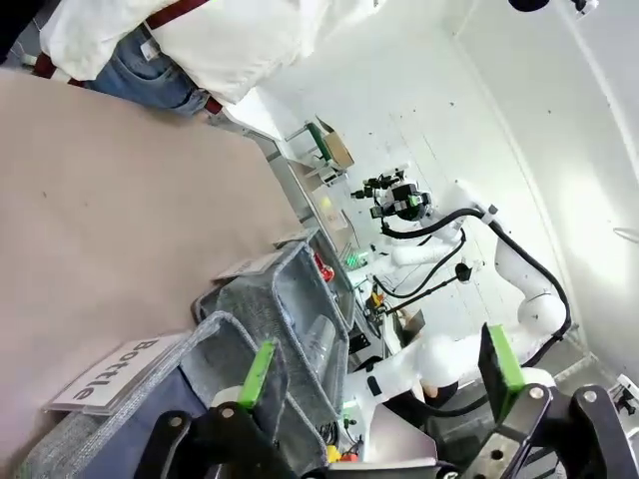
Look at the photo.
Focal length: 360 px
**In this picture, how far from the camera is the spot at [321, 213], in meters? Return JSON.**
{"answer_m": 2.070}

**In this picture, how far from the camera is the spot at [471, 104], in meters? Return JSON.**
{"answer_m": 3.047}

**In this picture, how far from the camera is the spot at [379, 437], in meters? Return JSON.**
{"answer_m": 1.036}

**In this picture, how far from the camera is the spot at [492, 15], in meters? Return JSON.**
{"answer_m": 2.233}

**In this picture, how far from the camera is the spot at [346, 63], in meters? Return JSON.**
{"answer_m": 3.130}

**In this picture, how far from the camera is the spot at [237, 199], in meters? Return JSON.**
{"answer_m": 0.736}

